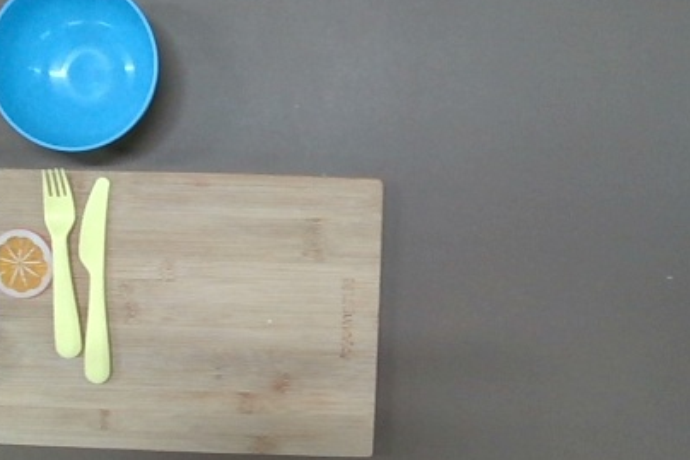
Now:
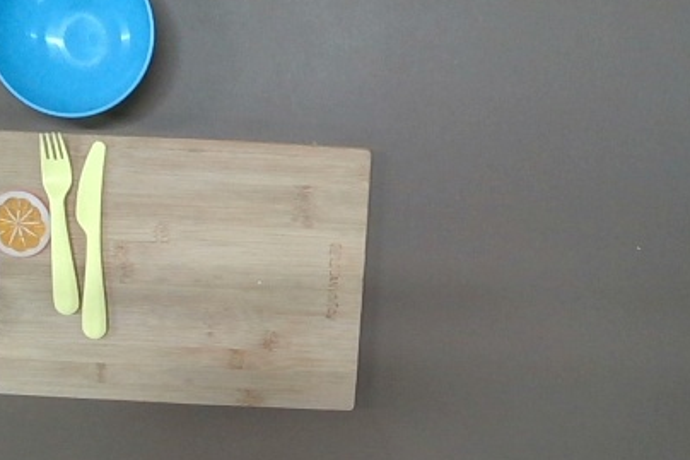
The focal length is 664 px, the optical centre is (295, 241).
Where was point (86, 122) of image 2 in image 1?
[89, 157]
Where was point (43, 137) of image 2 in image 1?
[46, 174]
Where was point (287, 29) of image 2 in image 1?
[294, 60]
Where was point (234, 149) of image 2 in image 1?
[241, 182]
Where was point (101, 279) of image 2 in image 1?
[105, 320]
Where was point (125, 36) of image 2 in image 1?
[129, 69]
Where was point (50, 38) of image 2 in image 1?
[54, 73]
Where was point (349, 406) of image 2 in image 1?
[367, 452]
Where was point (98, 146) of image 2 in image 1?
[102, 182]
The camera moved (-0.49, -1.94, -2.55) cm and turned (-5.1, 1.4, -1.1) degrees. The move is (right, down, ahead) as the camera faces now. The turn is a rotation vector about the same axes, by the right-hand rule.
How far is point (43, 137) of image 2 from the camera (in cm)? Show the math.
In image 1: (46, 174)
Lens distortion: small
Without the rotation = (46, 174) rotated by (5.1, -1.4, 1.1) degrees = (26, 108)
Parallax in y = 108 − 137 = -29 px
Pixels from centre = 108 − 241 = -133 px
Depth = (focal length × move down − pixels from centre × move ahead) / parallax = (664 × (-1.94) − (-133) × (-2.55)) / (-29) = (-1288.16 − 339.15) / (-29) = -1627.31 / (-29) = 56.1 cm
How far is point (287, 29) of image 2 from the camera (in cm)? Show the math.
In image 1: (294, 60)
Lens distortion: small
Without the rotation = (294, 60) rotated by (5.1, -1.4, 1.1) degrees = (282, -5)
Parallax in y = -5 − 29 = -34 px
Pixels from centre = -5 − 241 = -246 px
Depth = (focal length × move down − pixels from centre × move ahead) / parallax = (664 × (-1.94) − (-246) × (-2.55)) / (-34) = (-1288.16 − 627.3) / (-34) = -1915.46 / (-34) = 56.3 cm
